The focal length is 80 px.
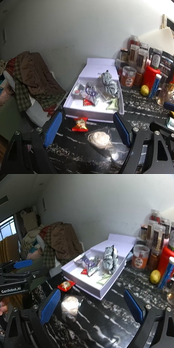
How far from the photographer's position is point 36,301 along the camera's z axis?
0.289m

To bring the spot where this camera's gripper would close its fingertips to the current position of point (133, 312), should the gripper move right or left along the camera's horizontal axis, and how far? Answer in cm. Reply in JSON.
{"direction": "right", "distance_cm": 4.3}

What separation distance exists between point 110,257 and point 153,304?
257 millimetres

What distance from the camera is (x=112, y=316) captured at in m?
0.207

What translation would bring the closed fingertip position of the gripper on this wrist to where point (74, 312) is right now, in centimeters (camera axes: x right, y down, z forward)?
(-5.2, 12.2, 9.9)

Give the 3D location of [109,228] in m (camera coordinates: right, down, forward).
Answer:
(0.189, -0.283, 0.644)

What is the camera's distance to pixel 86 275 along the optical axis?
0.383m

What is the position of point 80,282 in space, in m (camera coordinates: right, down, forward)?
(-0.024, 0.083, 0.305)

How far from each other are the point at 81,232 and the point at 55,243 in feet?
1.131

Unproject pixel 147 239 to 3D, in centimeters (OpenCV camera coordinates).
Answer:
(31.9, -12.0, 33.9)

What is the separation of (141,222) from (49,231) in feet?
2.778

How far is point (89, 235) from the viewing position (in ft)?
2.890

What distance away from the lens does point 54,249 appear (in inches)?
32.03

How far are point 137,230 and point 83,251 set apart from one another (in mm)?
697

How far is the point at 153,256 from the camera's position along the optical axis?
11.76 inches

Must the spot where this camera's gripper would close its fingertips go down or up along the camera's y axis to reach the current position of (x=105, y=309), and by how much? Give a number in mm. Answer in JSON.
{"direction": "down", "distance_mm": 117}

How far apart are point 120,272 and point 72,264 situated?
0.244m

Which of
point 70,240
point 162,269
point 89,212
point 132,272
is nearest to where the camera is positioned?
point 162,269

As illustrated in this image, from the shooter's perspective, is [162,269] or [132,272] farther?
[132,272]

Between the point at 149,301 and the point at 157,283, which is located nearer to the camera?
the point at 149,301

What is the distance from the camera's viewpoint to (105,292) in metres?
0.285

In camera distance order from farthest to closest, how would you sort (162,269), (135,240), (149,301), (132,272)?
1. (135,240)
2. (132,272)
3. (162,269)
4. (149,301)

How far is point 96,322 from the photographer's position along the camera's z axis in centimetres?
19.9

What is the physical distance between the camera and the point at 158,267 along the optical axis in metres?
0.272

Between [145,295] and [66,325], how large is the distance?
304 millimetres

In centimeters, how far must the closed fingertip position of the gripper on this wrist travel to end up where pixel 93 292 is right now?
16.8

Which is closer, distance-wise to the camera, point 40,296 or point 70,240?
point 40,296
